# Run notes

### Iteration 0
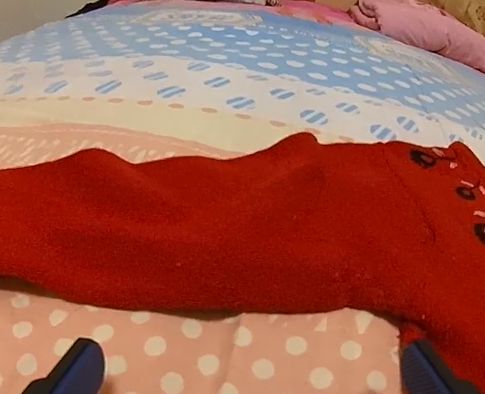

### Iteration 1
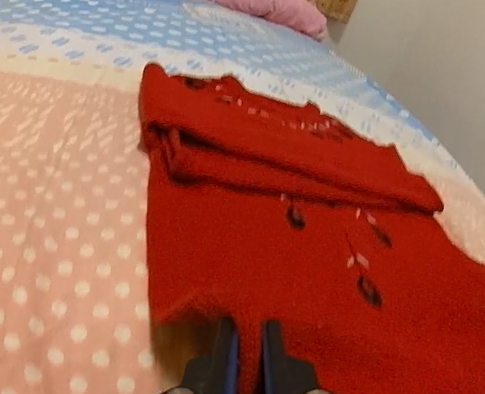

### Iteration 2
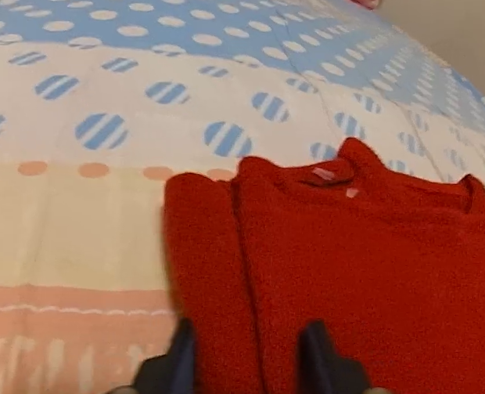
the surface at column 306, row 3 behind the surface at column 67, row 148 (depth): 47cm
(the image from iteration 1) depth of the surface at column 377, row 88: 103cm
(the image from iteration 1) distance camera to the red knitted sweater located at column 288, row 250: 26cm
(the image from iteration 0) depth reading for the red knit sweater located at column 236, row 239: 18cm
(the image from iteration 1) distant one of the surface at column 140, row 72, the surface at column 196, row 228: the surface at column 140, row 72
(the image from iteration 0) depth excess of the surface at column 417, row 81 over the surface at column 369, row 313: 43cm
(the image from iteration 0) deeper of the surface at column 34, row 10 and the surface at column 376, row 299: the surface at column 34, row 10
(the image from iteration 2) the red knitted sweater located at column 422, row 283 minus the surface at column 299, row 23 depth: -32cm
